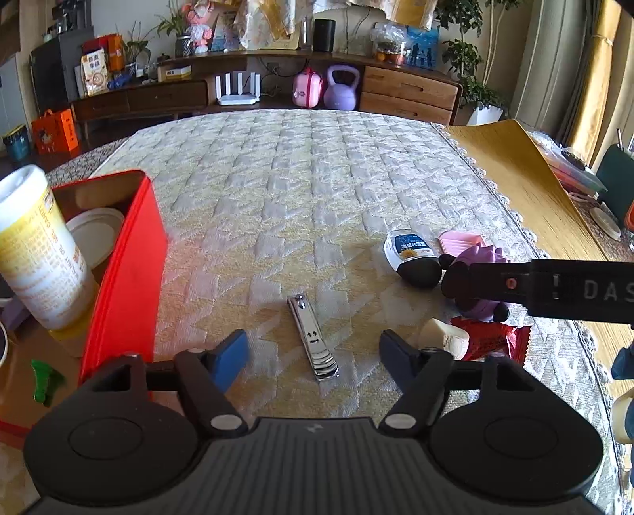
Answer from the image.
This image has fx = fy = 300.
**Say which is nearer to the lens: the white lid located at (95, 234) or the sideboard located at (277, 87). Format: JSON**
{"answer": "white lid"}

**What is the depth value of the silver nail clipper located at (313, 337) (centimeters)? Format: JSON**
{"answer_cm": 16.4}

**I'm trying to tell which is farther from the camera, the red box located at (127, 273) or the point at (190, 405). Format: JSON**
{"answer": "red box located at (127, 273)"}

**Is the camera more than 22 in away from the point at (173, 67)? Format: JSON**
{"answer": true}

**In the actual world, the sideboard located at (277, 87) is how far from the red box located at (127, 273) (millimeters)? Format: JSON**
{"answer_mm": 1820}

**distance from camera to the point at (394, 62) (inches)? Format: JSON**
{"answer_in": 49.8}

